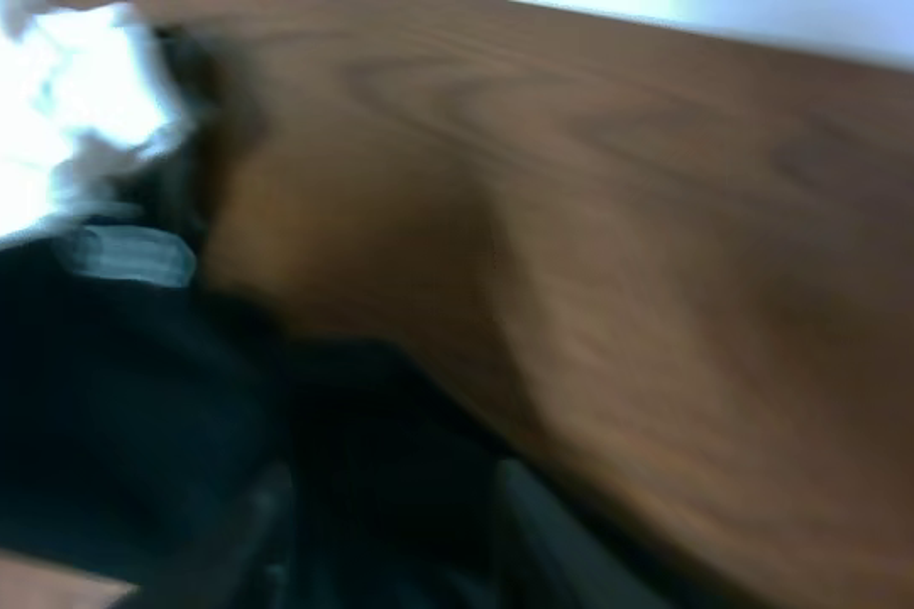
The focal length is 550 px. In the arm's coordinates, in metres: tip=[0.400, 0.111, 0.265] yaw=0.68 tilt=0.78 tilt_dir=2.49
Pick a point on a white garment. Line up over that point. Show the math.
White garment: at (16, 109)
Going straight down, the gripper lands at: (492, 494)
Offset right in the image ≈ -0.296 m
Offset up in the image ≈ 0.242 m
Image right, in the arm's axes = (cos(yaw), sin(yaw)) = (cos(0.68), sin(0.68)) = (0.778, 0.629)
Image up, in the arm's axes = (-sin(yaw), cos(yaw)) = (-0.629, 0.778)
Move = offset right × image right + offset up × image up = -0.296 × (0.778, 0.629) + 0.242 × (-0.629, 0.778) = (-0.383, 0.002) m
Target = tip + move = (0.400, 0.111) + (-0.383, 0.002) = (0.017, 0.113) m
Length of the move = √((-0.383)² + 0.002²) = 0.383 m
Lined up before the move (within 0.02 m)? 0.383 ≥ 0.02, so no
